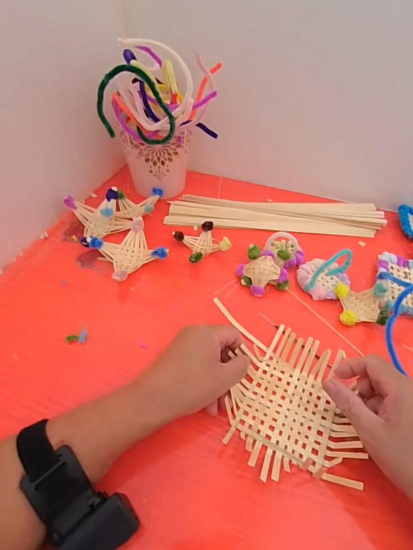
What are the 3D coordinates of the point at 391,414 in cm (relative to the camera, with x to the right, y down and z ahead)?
(15.1, 11.4, 25.5)

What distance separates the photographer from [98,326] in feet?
1.243

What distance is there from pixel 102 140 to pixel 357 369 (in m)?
0.512

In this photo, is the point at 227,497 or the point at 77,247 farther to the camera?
the point at 77,247

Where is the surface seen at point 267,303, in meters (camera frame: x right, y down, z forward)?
(0.081, 0.038, 0.417)

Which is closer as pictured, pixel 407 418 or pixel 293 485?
pixel 407 418

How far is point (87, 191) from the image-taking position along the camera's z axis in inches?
21.19

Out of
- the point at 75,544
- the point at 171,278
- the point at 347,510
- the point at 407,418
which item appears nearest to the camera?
the point at 75,544

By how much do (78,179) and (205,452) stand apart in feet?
1.455

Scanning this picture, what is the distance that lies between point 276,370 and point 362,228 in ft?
0.991

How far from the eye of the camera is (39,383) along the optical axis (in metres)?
0.328

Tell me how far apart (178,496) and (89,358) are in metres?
0.167

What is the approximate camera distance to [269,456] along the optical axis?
29.0cm

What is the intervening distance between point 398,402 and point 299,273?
0.214 metres

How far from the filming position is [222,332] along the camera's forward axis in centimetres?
30.8

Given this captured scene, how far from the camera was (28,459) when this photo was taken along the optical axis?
0.225 m

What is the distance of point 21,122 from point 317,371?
19.10 inches

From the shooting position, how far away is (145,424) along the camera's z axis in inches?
9.83

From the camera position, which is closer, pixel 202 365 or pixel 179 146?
pixel 202 365

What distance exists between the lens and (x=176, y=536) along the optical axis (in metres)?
0.253

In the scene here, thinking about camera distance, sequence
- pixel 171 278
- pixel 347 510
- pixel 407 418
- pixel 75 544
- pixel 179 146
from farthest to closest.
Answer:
pixel 179 146 → pixel 171 278 → pixel 347 510 → pixel 407 418 → pixel 75 544

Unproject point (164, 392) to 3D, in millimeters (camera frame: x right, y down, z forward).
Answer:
(-35, 98, 260)

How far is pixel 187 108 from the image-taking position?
1.249 ft
